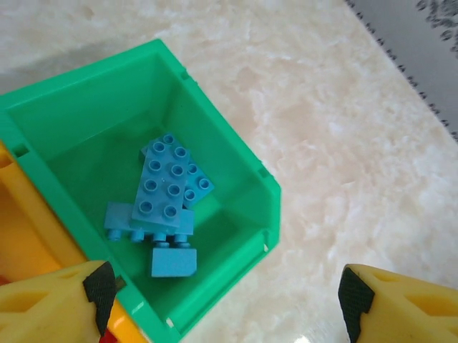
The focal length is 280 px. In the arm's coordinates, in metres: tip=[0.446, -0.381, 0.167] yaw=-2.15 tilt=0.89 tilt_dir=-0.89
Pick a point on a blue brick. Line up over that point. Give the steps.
Blue brick: at (172, 262)
Going straight down, the gripper lands at: (167, 280)
Error right in the image ≈ 0.003 m
Error up in the image ≈ 0.012 m
Image right, in the arm's axes = (cos(yaw), sin(yaw)) = (cos(-2.15), sin(-2.15)) = (-0.547, -0.837)
Image up, in the arm's axes = (-sin(yaw), cos(yaw)) = (0.837, -0.547)
Move = error right × image right + error up × image up = 0.003 × (-0.547, -0.837) + 0.012 × (0.837, -0.547) = (0.008, -0.009) m
Goal = tip + move = (0.446, -0.381) + (0.008, -0.009) = (0.454, -0.390) m
Length of the move = √(0.008² + (-0.009)²) = 0.012 m
Already lined up (within 0.02 m)? 0.012 < 0.02, so yes
